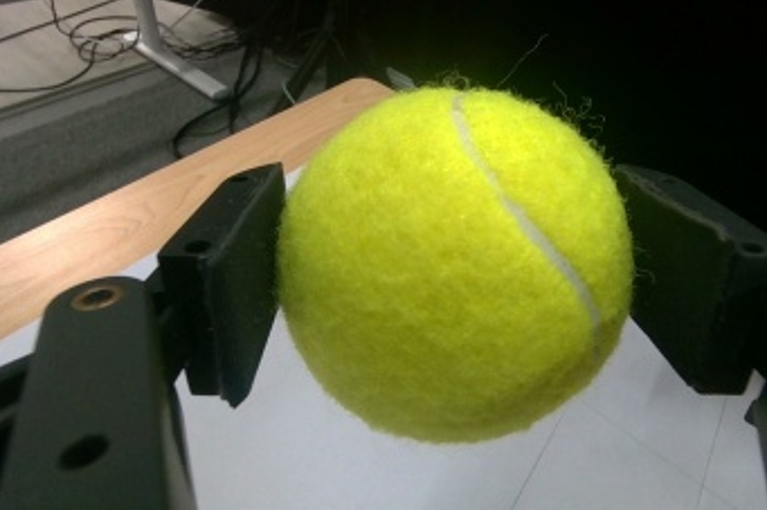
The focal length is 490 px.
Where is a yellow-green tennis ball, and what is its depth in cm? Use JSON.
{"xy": [457, 268], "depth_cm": 7.7}
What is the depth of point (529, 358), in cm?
8.0
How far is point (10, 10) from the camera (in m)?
1.882
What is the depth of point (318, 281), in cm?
8.7
